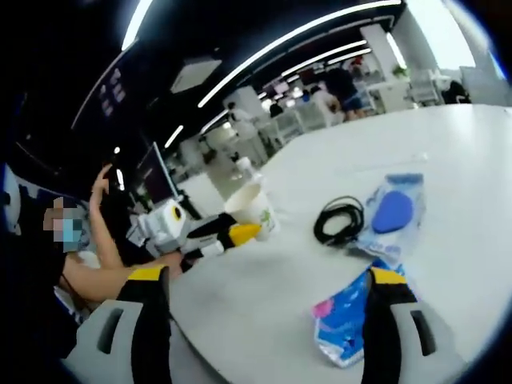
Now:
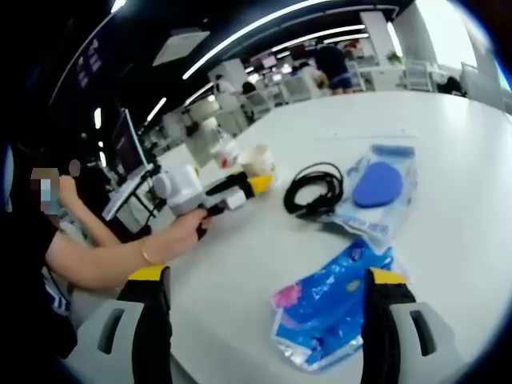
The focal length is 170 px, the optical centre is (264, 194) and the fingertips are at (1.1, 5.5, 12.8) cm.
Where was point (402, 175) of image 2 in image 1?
[413, 201]
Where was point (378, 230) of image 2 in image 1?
[392, 251]
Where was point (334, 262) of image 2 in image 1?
[359, 279]
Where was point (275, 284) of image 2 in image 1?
[312, 301]
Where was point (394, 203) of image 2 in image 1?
[406, 227]
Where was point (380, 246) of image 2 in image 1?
[394, 263]
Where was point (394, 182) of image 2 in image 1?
[406, 208]
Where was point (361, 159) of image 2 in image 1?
[377, 190]
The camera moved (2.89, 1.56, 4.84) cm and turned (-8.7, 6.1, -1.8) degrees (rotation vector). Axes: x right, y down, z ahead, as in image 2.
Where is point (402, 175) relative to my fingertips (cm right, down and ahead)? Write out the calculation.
Same point in image 1: (413, 201)
Lens distortion: too large to triangulate
Estimated depth ≈ 20.5 cm
Right of the camera ≈ 22.2 cm
Down from the camera ≈ -3.1 cm
From the fingertips = (right, down, depth) − fingertips = (22.2, -3.1, 20.5) − (1.1, 5.5, 12.8) = (21.1, -8.6, 7.7) cm
Would the fingertips close on that exact spot? no
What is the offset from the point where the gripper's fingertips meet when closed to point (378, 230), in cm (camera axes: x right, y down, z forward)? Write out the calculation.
Same point in image 1: (392, 251)
Lens distortion: too large to triangulate
Estimated depth ≈ 16.2 cm
Right of the camera ≈ 13.1 cm
Down from the camera ≈ 4.2 cm
From the fingertips = (right, down, depth) − fingertips = (13.1, 4.2, 16.2) − (1.1, 5.5, 12.8) = (12.0, -1.3, 3.4) cm
Would the fingertips close on that exact spot? no
